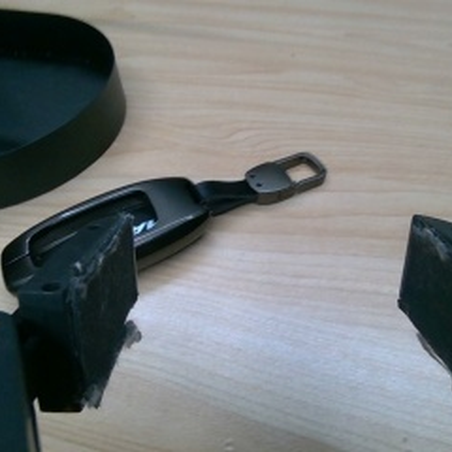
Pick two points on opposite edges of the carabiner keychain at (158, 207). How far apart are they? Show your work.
True size ≈ 3.4 cm
Endpoints: (150, 182), (174, 253)
Apparent size = √((174 - 150)² + (253 - 182)²) = 75 px
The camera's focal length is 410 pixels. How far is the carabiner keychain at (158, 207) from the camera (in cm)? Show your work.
Depth = focal length · true size / apparent size = 410 · 3.4 / 75 = 18.6 cm
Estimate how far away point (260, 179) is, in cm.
20.0
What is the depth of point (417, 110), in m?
0.25
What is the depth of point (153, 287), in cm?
17.3
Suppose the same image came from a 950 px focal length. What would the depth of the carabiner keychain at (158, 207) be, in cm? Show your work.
Depth = focal length · true size / apparent size = 950 · 3.4 / 75 = 43.1 cm
